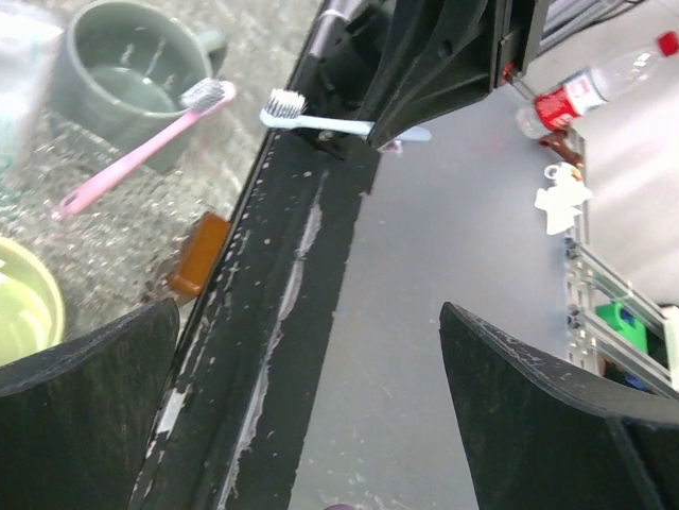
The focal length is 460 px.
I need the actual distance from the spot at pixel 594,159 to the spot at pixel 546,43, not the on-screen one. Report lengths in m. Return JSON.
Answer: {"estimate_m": 0.608}
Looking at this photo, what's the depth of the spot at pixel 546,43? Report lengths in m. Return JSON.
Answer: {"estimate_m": 0.718}
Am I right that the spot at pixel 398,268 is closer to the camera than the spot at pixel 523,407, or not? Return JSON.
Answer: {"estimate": false}
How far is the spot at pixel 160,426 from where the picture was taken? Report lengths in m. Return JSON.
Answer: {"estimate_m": 0.318}
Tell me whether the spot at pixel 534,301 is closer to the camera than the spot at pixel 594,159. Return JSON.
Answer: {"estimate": true}
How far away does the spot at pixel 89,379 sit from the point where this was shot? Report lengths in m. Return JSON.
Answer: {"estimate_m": 0.093}
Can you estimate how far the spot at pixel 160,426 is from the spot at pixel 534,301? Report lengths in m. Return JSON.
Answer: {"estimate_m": 0.516}
